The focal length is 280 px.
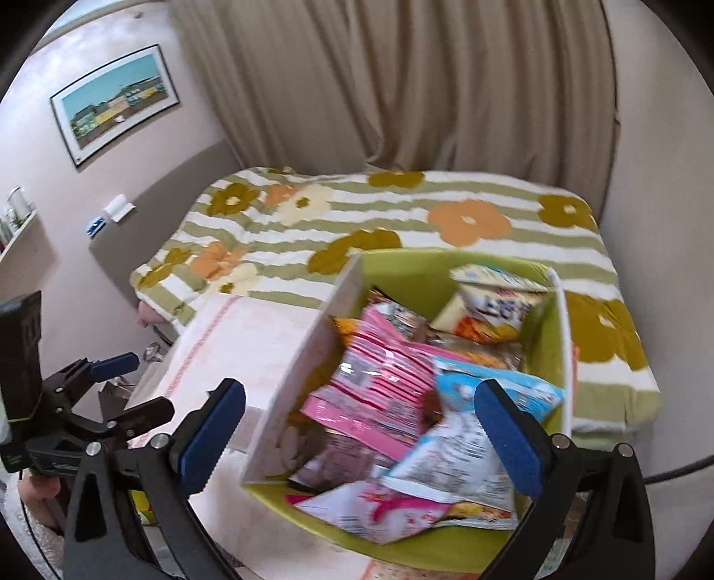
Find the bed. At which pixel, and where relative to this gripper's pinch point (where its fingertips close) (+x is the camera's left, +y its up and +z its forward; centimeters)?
(401,222), offset (-15.4, 32.9, 81.4)

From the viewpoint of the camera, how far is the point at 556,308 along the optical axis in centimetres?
23.6

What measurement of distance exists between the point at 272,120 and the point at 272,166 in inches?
13.32

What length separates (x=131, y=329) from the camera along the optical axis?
116.5cm

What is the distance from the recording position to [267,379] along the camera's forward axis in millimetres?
413

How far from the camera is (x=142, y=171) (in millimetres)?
1039

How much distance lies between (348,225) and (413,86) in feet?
2.498

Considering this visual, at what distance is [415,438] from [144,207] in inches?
63.22

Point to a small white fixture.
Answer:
(116, 208)

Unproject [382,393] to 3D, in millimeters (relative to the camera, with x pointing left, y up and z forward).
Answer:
(-20, -74, 220)

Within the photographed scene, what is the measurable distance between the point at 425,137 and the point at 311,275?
921 millimetres

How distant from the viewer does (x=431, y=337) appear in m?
0.312

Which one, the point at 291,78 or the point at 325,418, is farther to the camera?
the point at 291,78

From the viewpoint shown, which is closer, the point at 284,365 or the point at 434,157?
the point at 284,365

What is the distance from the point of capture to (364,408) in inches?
8.78

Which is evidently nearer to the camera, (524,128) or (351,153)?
(524,128)

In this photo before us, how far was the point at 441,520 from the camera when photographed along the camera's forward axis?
177 millimetres

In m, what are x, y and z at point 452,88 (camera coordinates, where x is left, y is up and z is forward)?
(-0.433, 0.991, 0.909)

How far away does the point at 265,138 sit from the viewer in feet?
4.879
